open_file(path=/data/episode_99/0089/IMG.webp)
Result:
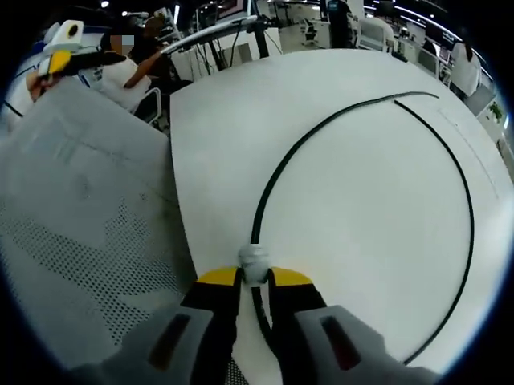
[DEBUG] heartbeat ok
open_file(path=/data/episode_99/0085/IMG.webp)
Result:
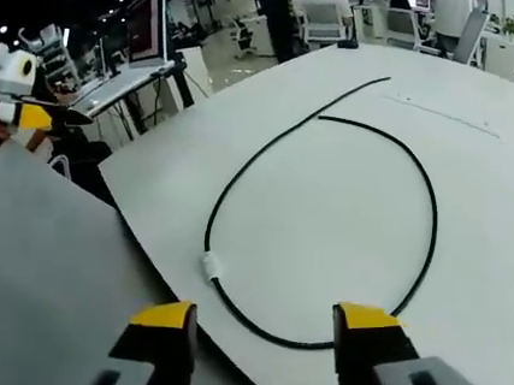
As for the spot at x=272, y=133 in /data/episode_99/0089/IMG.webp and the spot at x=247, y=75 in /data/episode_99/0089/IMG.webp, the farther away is the spot at x=247, y=75 in /data/episode_99/0089/IMG.webp.
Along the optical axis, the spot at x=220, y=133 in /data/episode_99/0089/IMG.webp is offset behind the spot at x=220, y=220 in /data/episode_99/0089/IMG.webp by 0.066 m.
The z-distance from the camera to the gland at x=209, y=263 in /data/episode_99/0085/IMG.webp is 0.262 m.
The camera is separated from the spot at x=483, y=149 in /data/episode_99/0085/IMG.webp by 0.309 m.
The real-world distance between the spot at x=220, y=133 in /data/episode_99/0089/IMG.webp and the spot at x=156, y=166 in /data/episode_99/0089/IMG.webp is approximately 0.103 m.
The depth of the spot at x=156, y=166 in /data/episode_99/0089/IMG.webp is 0.211 m.
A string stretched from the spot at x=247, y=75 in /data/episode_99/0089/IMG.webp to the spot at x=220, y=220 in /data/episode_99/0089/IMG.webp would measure 0.341 m.
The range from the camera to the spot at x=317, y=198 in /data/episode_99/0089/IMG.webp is 0.145 m.
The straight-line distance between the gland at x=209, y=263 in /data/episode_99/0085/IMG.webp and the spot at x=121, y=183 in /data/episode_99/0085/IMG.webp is 0.313 m.
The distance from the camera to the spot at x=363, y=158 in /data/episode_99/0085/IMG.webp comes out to 0.360 m.
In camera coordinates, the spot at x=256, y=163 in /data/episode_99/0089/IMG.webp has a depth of 0.177 m.
